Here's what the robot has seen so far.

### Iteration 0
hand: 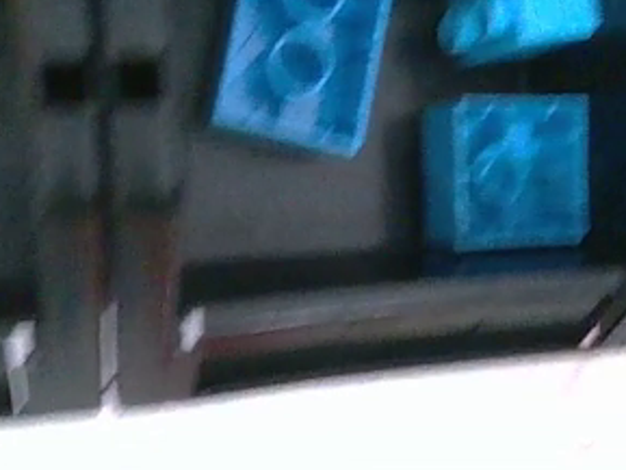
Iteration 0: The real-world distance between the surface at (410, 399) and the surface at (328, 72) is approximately 3 inches.

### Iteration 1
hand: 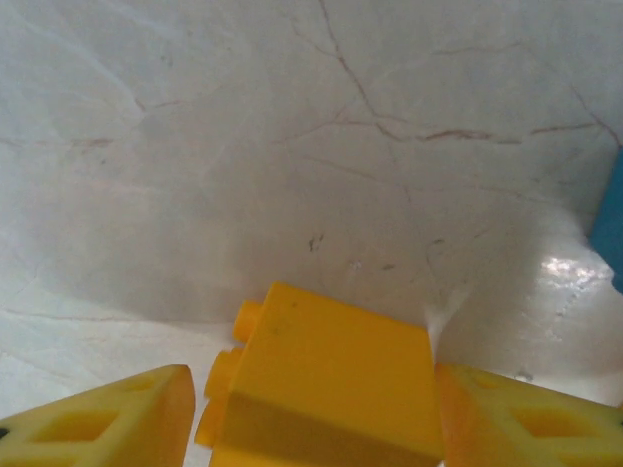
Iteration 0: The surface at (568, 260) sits 7 inches from the camera.

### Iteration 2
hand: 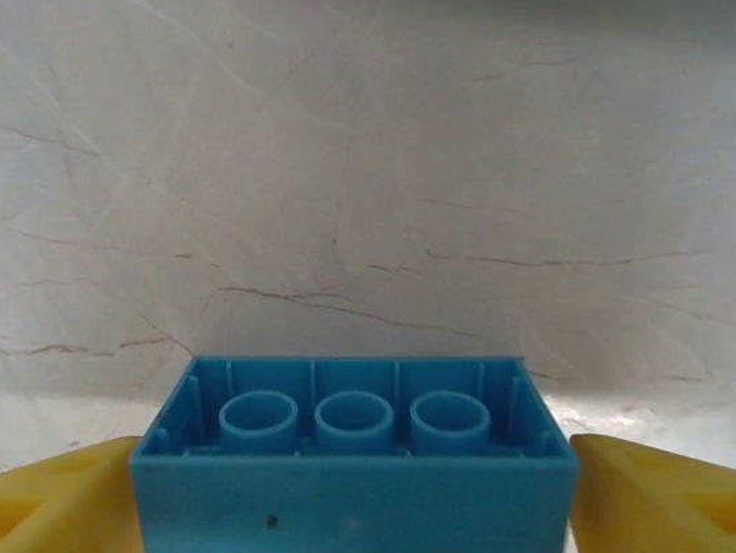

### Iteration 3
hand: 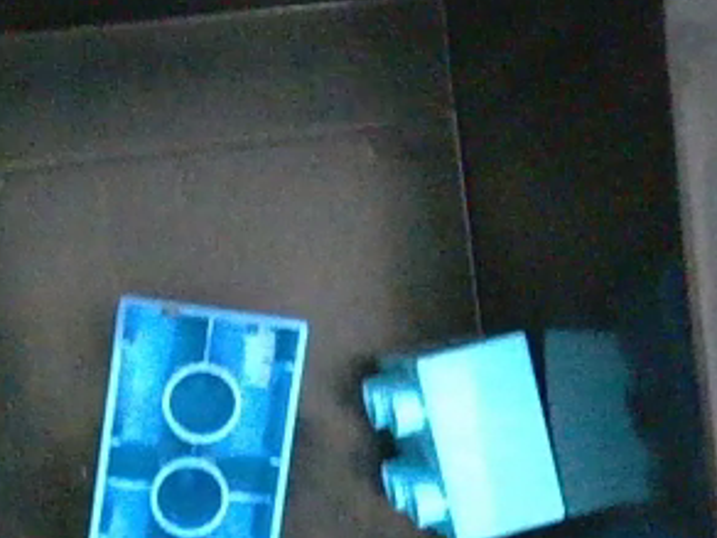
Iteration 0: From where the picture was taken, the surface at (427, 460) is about 8 inches away.
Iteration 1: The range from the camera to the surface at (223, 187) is 3 inches.

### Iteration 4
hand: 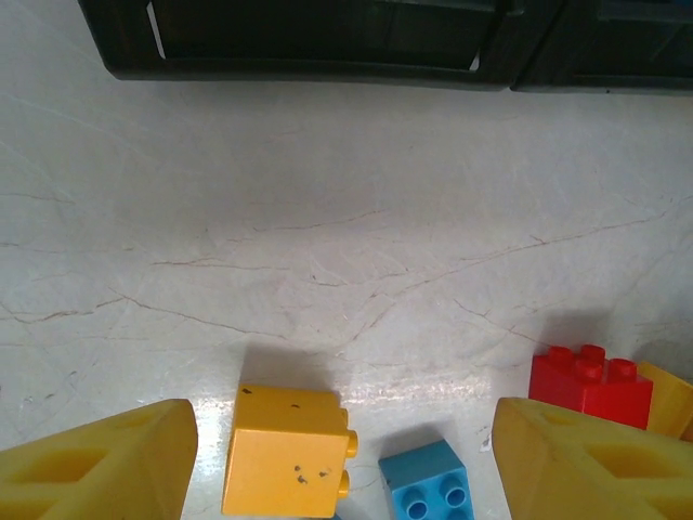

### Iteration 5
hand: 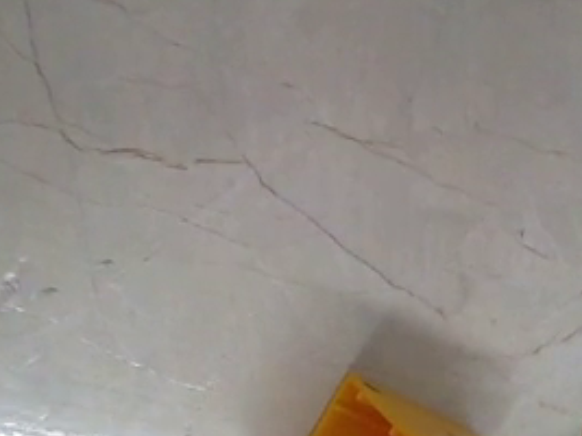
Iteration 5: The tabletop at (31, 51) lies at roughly 6 inches from the camera.
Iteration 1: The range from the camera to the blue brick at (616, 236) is 3 inches.
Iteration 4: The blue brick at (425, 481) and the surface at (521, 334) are 3 inches apart.
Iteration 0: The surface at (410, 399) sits 8 inches from the camera.
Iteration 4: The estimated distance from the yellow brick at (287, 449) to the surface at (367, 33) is 5 inches.
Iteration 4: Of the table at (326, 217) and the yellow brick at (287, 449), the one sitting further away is the table.
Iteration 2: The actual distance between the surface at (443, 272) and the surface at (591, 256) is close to 1 inch.
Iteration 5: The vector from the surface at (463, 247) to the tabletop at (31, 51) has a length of 4 inches.
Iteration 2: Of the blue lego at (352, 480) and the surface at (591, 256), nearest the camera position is the blue lego at (352, 480).
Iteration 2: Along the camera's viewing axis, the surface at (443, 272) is 4 inches out.
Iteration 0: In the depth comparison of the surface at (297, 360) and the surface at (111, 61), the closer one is the surface at (111, 61).
